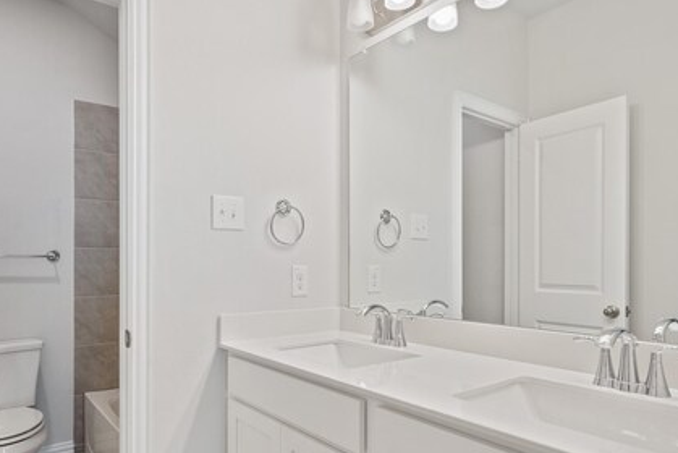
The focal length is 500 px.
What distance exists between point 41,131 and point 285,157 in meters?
1.57

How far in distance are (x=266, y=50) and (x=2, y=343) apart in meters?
1.89

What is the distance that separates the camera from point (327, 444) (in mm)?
1198

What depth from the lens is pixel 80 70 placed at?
2.77 meters

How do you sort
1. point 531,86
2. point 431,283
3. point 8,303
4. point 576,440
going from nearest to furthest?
point 576,440 → point 531,86 → point 431,283 → point 8,303

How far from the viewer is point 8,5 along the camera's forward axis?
256cm

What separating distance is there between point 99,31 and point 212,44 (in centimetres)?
155

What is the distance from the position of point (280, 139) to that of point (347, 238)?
45cm

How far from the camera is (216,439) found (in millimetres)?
1634

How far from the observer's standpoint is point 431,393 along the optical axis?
1039 millimetres

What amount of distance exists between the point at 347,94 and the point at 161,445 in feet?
4.71

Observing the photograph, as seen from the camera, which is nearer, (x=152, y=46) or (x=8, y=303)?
(x=152, y=46)

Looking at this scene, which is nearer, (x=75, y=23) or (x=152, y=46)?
(x=152, y=46)

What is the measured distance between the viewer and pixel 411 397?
101 centimetres

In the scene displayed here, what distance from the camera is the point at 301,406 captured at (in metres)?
1.28

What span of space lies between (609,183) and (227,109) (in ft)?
3.86

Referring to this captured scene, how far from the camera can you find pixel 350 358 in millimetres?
1735

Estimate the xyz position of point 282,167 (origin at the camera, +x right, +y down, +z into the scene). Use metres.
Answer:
(-0.21, -0.21, 1.84)

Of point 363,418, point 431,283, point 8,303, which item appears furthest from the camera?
point 8,303

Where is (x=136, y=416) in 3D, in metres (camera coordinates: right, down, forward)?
(-0.62, 0.58, 1.47)

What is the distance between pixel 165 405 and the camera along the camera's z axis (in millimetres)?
1531

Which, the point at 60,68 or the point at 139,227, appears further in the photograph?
the point at 60,68

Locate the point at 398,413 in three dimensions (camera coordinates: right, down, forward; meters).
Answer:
(0.13, 0.40, 1.03)
